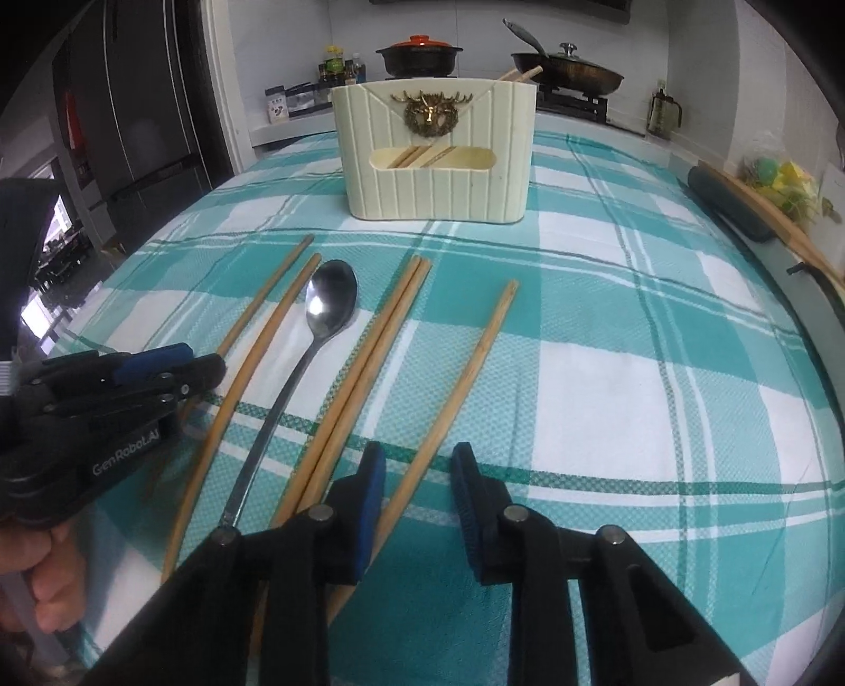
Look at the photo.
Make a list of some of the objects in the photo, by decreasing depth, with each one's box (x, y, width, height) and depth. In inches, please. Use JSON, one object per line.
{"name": "cream utensil holder", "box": [333, 78, 203, 145], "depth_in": 8.0}
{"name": "silver metal spoon", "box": [219, 260, 139, 267], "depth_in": 6.6}

